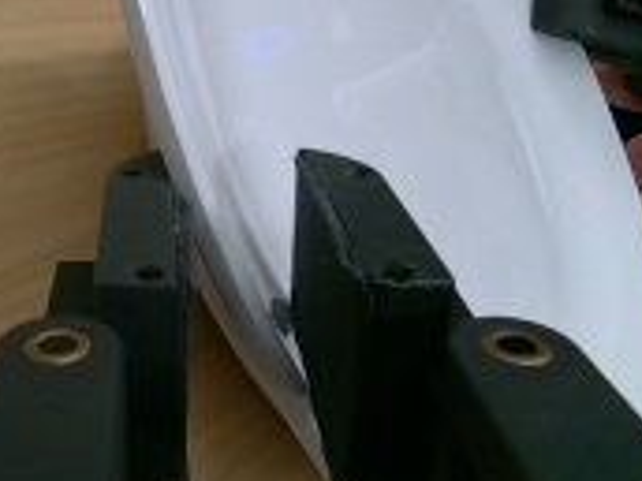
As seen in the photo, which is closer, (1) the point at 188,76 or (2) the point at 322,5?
(1) the point at 188,76

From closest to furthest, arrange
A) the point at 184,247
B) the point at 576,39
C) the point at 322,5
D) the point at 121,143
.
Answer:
the point at 184,247 → the point at 322,5 → the point at 121,143 → the point at 576,39

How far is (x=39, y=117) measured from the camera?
19.5 centimetres

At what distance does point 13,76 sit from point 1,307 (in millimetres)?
64

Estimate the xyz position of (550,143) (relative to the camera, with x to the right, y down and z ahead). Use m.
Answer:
(0.065, -0.029, 0.251)

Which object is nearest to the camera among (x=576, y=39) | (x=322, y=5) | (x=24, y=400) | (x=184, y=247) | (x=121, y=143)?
(x=24, y=400)

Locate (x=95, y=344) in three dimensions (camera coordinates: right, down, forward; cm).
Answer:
(-2.0, 0.9, 7.0)

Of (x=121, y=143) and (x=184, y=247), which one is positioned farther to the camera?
(x=121, y=143)

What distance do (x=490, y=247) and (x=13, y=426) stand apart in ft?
0.552

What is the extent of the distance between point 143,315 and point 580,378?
3.8 centimetres

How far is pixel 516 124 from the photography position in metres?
0.245

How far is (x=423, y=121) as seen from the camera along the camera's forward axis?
211 mm

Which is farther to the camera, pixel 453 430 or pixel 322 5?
pixel 322 5

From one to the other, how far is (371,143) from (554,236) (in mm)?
76

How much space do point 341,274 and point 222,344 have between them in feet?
0.427

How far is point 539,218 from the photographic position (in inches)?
9.40

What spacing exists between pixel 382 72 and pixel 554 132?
0.072 m

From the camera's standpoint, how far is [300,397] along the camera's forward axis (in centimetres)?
10.4

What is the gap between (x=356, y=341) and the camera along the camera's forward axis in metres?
0.080

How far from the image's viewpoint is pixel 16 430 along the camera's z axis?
5.9 cm

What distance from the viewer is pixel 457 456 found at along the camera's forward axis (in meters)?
0.078

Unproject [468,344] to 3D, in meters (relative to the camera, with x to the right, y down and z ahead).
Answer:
(0.012, 0.009, 0.076)

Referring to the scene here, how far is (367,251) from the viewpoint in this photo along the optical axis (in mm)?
83
